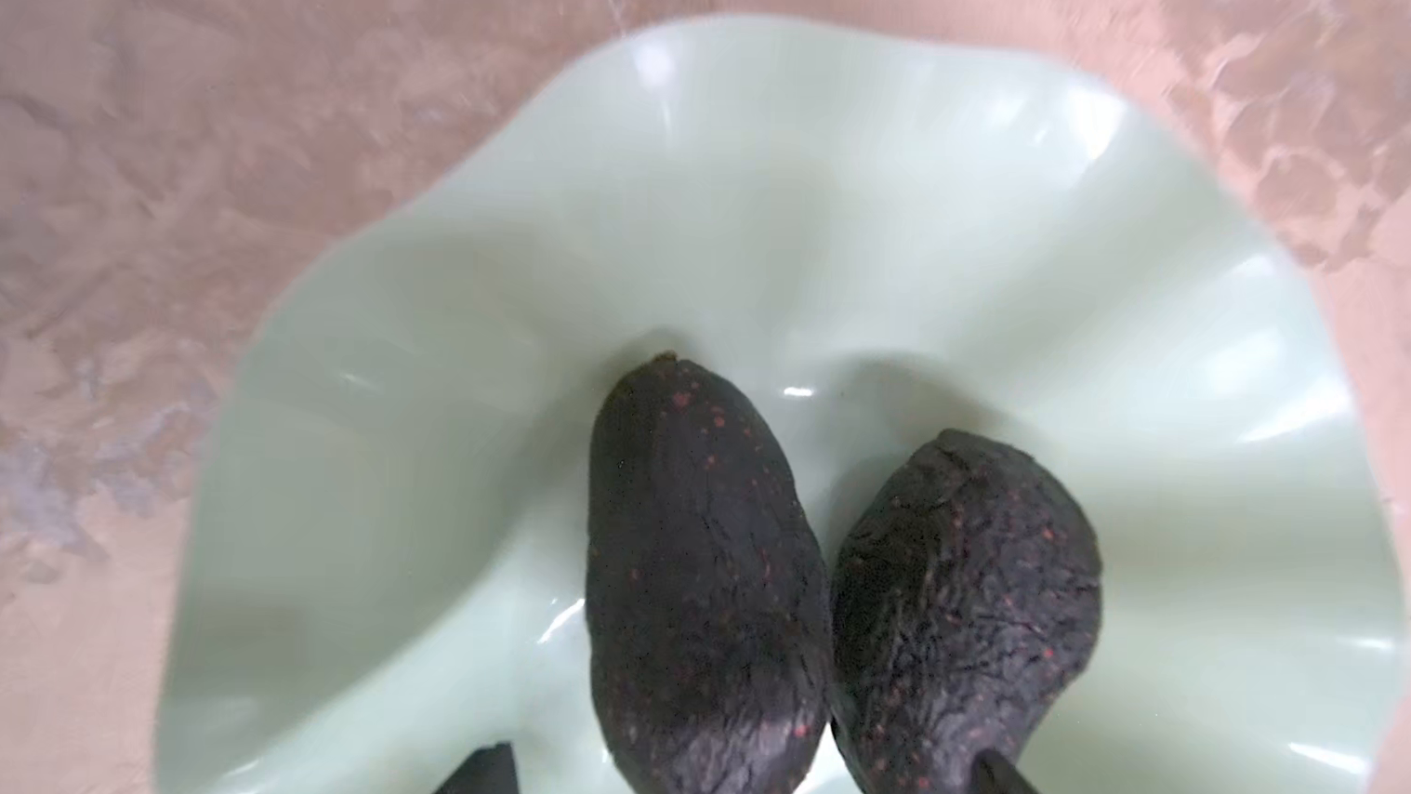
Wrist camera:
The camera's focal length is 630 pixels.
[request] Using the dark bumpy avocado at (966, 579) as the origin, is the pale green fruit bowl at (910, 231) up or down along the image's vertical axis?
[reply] up
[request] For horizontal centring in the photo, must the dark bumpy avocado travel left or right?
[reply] left
